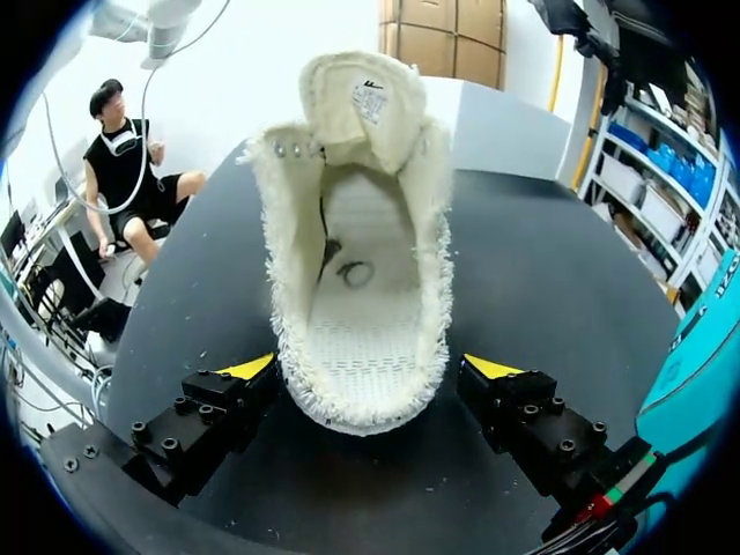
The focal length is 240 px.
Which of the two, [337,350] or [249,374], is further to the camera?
[337,350]

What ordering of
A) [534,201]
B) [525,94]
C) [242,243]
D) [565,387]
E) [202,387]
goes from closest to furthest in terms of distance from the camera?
[202,387] < [565,387] < [242,243] < [534,201] < [525,94]

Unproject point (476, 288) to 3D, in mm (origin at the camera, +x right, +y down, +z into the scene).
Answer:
(75, 10, 164)

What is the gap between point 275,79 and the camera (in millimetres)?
967

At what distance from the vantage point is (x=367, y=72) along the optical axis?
113 mm

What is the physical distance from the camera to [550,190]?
33.9 centimetres

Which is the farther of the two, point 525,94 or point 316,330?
point 525,94

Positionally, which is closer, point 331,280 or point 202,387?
point 202,387

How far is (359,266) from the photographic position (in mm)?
157

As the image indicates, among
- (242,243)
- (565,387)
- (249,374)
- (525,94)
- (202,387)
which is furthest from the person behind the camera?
(525,94)

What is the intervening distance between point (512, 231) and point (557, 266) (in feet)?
0.20

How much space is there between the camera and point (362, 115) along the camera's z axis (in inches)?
5.47

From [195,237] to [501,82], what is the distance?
5.814ft

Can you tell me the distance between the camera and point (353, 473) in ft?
0.27

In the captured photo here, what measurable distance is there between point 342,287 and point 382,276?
0.082ft

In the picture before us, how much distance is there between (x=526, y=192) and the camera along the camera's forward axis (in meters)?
0.31

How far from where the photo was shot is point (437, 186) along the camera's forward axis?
10.0 centimetres

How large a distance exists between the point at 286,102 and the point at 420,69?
0.78 metres

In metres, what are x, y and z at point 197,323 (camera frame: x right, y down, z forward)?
(-0.116, 0.032, 0.131)

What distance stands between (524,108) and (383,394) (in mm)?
430

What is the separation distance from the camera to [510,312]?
0.15 m

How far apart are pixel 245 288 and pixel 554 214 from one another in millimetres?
373

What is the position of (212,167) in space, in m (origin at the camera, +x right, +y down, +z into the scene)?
(-1.053, -0.712, 1.251)
